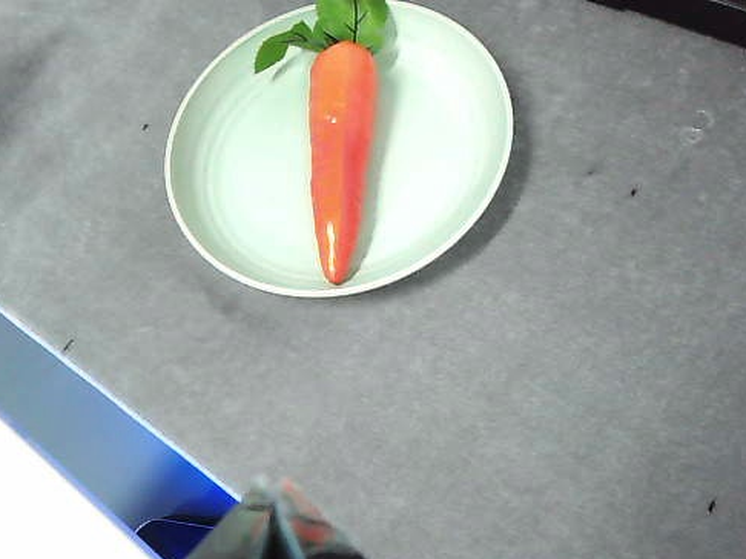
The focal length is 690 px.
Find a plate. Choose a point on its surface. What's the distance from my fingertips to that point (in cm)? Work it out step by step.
Where the fingertips would meet: pixel (274, 499), depth ≈ 13.4 cm
Plate: pixel (237, 165), depth ≈ 43.6 cm
Ahead = object depth − fingertip depth = 43.6 − 13.4 = 30.2 cm
Right of the fingertips ≈ -2.4 cm
Down from the fingertips ≈ -15.3 cm
Distance = √(ahead² + right² + down²) = √(30.2² + (-2.4)² + (-15.3)²) = 33.9 cm
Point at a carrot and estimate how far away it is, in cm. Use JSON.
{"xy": [346, 34], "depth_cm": 41.3}
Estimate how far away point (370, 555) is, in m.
0.339
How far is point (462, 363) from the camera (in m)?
0.360
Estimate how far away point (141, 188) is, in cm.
44.7
